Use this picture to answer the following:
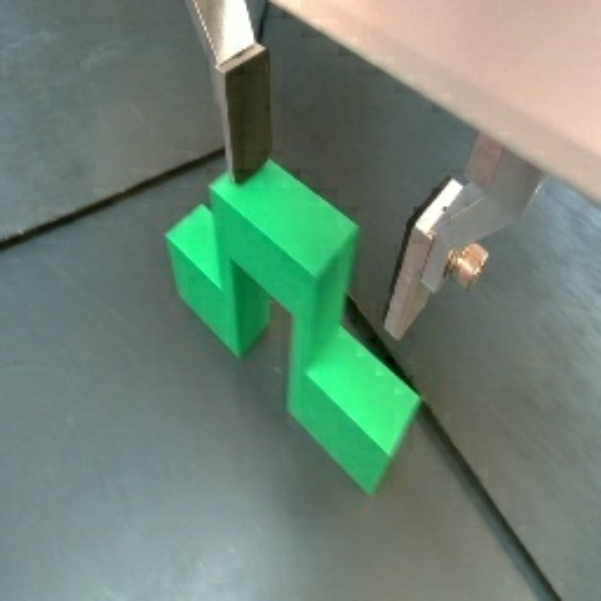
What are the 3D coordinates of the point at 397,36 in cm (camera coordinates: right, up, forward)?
(2.0, 3.8, 6.8)

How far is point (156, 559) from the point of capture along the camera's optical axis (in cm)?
18.2

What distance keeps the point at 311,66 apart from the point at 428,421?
0.221m

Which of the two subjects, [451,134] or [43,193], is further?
[43,193]

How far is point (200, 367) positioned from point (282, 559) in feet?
0.325

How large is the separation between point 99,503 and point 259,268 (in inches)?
5.06

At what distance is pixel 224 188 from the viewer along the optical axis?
16.5 cm

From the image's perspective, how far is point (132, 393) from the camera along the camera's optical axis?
0.734 feet

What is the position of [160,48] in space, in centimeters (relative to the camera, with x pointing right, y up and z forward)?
(-10.9, 15.8, 30.1)

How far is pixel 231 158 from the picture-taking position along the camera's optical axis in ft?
0.535

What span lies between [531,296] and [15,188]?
346 mm

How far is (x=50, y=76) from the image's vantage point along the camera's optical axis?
269 mm

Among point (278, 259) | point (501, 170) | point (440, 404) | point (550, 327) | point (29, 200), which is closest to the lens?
point (501, 170)

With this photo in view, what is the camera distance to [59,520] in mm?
188

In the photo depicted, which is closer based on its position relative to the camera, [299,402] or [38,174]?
[299,402]

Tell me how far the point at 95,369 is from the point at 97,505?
6.5cm

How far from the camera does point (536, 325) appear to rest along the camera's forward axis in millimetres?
194

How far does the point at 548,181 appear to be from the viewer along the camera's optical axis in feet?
0.653

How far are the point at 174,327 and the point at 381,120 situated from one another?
0.179 m

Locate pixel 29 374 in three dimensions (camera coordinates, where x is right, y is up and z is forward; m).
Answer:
(-0.164, -0.033, 0.226)

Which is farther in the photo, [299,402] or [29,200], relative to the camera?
[29,200]

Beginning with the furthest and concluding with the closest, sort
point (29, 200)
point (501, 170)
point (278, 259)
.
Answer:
point (29, 200) > point (278, 259) > point (501, 170)

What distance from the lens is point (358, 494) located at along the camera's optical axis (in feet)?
0.668
